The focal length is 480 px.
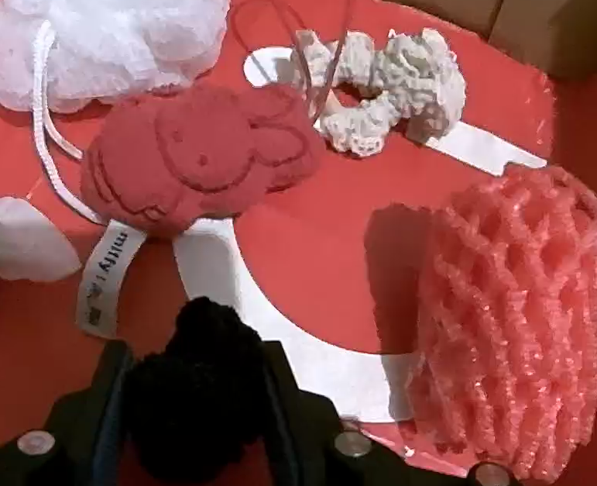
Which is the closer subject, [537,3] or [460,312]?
[460,312]

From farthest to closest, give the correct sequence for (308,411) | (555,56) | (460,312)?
(555,56), (460,312), (308,411)

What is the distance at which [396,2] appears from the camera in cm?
21.8

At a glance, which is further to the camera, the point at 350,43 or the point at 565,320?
the point at 350,43

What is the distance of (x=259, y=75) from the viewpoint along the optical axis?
0.185 meters

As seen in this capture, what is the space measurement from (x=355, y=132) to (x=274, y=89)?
1.46 inches

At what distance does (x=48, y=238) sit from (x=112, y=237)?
0.022 meters

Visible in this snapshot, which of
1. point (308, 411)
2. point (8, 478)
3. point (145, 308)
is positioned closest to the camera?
point (8, 478)

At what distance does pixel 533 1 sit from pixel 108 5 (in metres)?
0.187

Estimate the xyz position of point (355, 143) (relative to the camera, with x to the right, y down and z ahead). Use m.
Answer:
(0.021, -0.035, 0.165)

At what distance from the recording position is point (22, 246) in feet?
0.404

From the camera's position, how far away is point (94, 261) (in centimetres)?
12.5

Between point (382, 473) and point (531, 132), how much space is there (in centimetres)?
17.5

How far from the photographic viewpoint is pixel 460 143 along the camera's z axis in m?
0.184

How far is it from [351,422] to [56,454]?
8.4 centimetres

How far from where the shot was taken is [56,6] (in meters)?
0.126

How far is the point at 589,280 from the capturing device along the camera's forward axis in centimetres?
10.2

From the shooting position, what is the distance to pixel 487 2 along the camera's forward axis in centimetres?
19.8

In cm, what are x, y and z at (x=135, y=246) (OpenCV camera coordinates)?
(-4.5, 0.1, 12.7)

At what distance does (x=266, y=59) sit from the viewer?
7.49 inches

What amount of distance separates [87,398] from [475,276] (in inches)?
3.60

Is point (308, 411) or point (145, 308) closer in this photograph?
point (308, 411)

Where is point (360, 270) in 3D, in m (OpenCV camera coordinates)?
(0.020, 0.009, 0.151)
